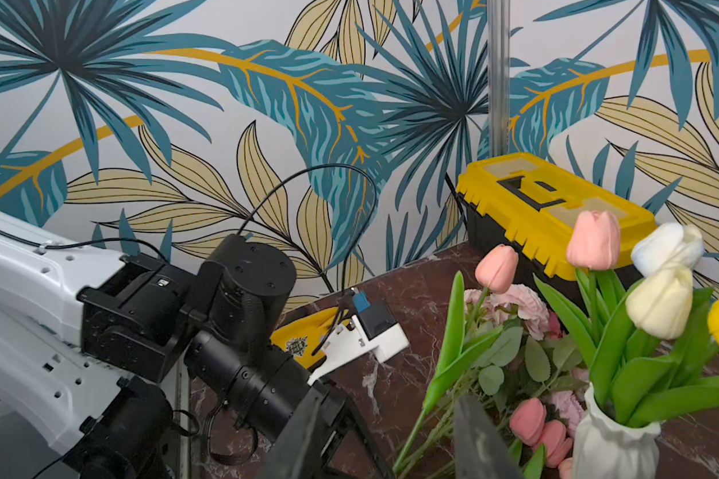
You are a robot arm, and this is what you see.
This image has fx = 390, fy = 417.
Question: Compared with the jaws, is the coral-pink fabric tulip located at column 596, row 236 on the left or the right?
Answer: I'd say right.

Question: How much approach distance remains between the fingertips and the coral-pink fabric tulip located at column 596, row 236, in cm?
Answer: Approximately 17.6 cm.

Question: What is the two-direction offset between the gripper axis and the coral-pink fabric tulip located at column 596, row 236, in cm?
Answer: It's 15.0 cm right and 6.2 cm down.

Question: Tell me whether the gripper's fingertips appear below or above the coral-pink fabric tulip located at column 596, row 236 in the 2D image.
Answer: The gripper's fingertips appear below the coral-pink fabric tulip located at column 596, row 236 in the 2D image.

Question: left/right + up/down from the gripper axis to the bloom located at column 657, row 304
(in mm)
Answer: Move the gripper 164 mm right and 73 mm down.

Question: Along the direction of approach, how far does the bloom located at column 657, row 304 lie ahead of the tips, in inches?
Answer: Something like 4.8 in.

